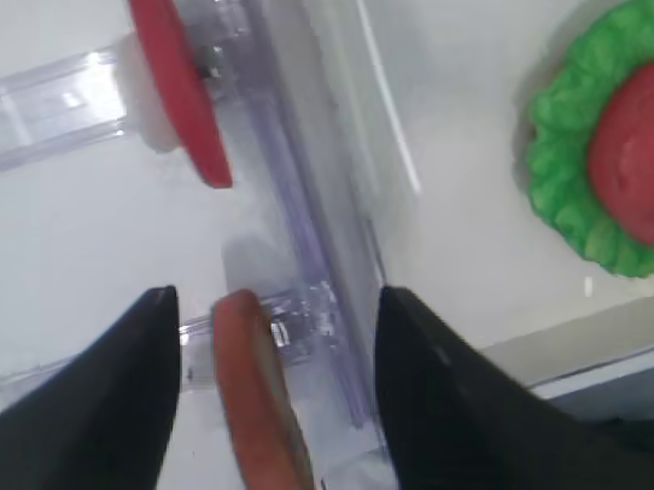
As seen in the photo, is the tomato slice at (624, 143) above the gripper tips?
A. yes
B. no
A
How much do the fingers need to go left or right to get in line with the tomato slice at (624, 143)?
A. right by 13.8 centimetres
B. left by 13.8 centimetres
A
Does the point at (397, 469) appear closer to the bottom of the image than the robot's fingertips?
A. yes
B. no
A
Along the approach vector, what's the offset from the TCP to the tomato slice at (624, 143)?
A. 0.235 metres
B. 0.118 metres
B
